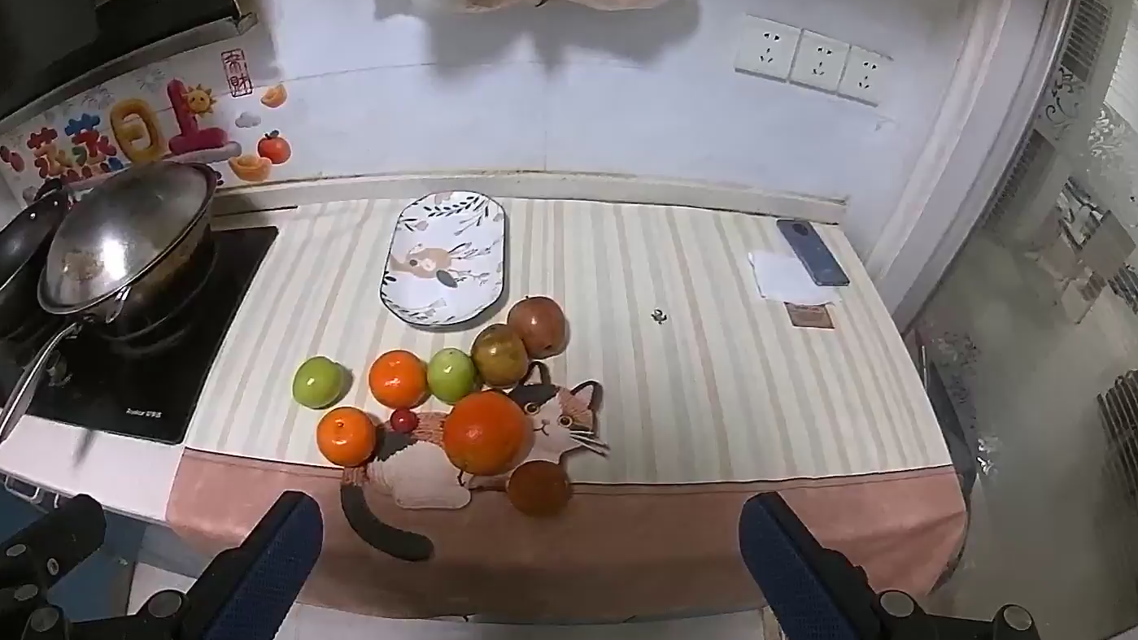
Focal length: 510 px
(1) which way does the oval floral plate at (445, 259) need to move to get to the black cooktop at (97, 384)? left or right?
Solution: Left
(2) Based on the photo, is the oval floral plate at (445, 259) too wide to grip with fingers that open to 8 cm? True or false?
Solution: True
(3) If the oval floral plate at (445, 259) were slid to the black cooktop at (97, 384), which way would it move in the image, down or up?
Solution: Down
